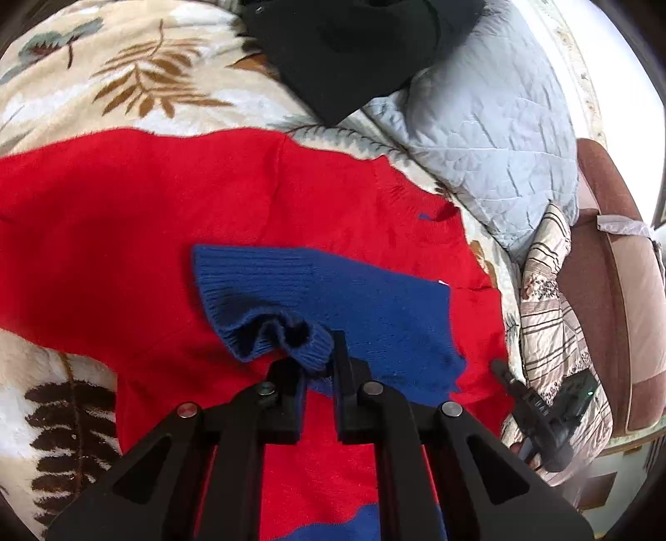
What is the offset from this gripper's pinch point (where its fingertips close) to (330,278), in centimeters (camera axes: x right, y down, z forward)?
(0.5, -3.1, 1.4)

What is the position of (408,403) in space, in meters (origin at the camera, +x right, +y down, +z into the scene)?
(0.027, 0.040, 0.068)

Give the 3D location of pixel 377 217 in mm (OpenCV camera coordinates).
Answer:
(44, -43, 195)

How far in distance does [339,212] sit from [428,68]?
0.276 m

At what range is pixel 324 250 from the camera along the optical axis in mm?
152

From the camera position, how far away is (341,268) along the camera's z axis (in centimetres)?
15.2

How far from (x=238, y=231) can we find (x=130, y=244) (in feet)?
0.186

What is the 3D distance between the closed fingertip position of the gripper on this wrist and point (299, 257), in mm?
44

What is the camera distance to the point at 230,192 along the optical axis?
13.1 cm

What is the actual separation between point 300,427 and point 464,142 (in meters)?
0.348

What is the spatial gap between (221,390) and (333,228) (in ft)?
0.371

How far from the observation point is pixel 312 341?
0.099 metres

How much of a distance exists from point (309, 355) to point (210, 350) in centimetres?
4.6

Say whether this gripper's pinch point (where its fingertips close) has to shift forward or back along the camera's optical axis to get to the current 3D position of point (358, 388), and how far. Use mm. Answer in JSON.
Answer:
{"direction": "back", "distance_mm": 52}

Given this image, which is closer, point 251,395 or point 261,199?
point 251,395

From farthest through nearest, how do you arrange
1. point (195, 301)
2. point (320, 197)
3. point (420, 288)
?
1. point (420, 288)
2. point (320, 197)
3. point (195, 301)

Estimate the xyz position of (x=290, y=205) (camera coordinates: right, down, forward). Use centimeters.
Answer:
(-1.8, -3.8, 14.5)

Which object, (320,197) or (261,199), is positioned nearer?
(261,199)

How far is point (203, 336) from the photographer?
0.105 m

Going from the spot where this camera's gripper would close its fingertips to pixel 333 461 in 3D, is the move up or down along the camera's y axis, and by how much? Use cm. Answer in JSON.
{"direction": "down", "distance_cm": 7.3}

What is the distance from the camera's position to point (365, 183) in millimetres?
196

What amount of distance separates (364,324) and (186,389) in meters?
0.105

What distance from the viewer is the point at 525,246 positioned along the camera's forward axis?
44.4 centimetres

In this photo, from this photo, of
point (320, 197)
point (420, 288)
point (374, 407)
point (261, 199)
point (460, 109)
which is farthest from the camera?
point (460, 109)

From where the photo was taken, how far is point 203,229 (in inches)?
4.65

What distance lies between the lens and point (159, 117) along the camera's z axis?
12.9cm

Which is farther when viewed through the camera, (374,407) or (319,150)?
(319,150)
